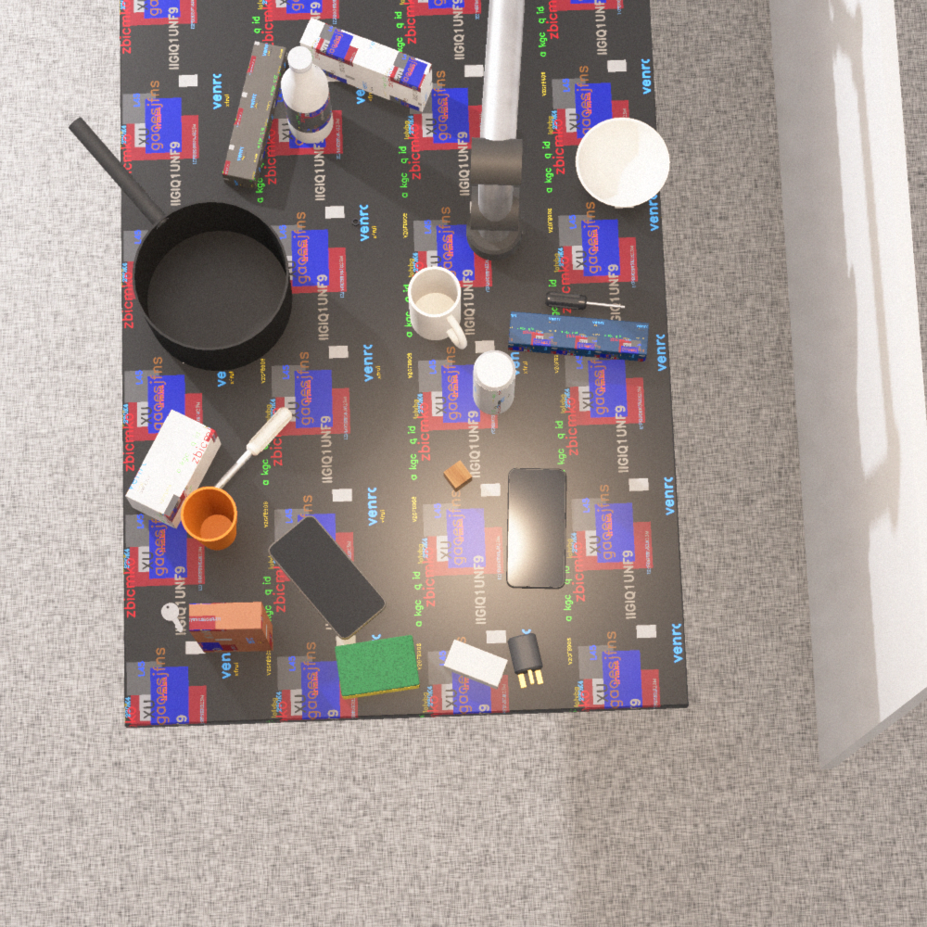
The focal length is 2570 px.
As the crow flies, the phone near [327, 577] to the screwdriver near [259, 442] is 0.20 m.
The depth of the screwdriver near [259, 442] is 3.32 m.
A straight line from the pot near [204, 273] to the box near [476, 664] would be 0.63 m long.
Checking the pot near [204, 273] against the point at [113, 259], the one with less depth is the pot near [204, 273].
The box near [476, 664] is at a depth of 3.25 m.
